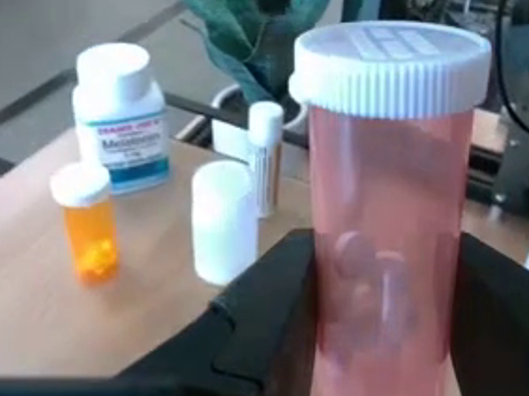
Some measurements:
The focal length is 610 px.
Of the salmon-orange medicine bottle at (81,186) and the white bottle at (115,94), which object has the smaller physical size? the salmon-orange medicine bottle
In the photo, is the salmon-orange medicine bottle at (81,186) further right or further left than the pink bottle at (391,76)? left
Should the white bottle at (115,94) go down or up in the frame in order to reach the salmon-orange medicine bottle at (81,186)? down
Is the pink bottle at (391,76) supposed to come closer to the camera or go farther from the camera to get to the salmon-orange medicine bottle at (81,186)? farther
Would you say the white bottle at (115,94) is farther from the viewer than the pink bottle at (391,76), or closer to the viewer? farther
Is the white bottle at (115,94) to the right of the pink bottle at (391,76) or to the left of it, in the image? left
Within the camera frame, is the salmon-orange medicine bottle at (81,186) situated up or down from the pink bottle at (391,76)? down
